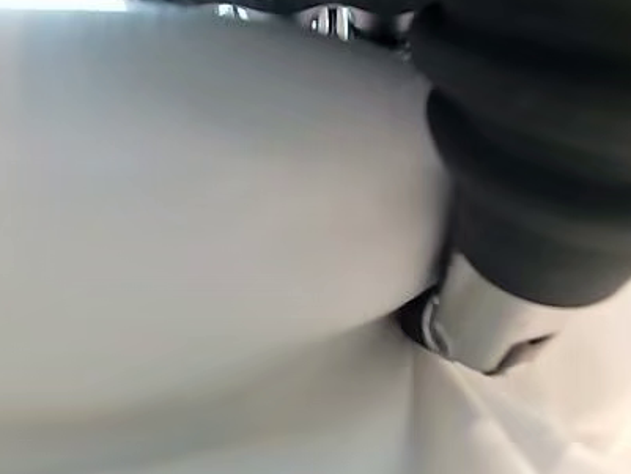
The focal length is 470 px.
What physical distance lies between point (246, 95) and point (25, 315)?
6.4cm

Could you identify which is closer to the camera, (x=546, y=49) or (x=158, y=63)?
(x=546, y=49)

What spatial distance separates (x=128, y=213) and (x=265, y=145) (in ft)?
0.106

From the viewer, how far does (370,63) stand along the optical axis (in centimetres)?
11.0

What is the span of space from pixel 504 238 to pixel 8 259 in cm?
10.0

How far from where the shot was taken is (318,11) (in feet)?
0.332

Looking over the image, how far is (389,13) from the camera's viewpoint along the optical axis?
92 millimetres

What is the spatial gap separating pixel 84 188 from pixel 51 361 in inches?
1.47

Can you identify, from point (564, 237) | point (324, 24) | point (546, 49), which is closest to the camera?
point (546, 49)

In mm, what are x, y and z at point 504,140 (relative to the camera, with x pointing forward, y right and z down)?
(74, 29, -15)

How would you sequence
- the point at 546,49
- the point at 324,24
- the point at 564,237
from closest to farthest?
the point at 546,49 → the point at 564,237 → the point at 324,24

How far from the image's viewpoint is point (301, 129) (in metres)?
0.105

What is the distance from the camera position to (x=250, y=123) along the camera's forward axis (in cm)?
10.1

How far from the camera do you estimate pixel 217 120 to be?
0.325ft

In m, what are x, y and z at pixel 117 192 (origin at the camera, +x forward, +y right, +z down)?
(0.095, -0.040, -0.009)

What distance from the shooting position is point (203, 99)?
0.098m

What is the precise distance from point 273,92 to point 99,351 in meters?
0.068

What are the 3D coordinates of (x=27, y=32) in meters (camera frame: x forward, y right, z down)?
(0.089, -0.055, -0.039)

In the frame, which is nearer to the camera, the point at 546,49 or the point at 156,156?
the point at 546,49

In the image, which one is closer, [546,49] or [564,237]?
[546,49]

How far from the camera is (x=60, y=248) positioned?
9.3 cm

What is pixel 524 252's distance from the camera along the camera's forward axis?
0.099 m
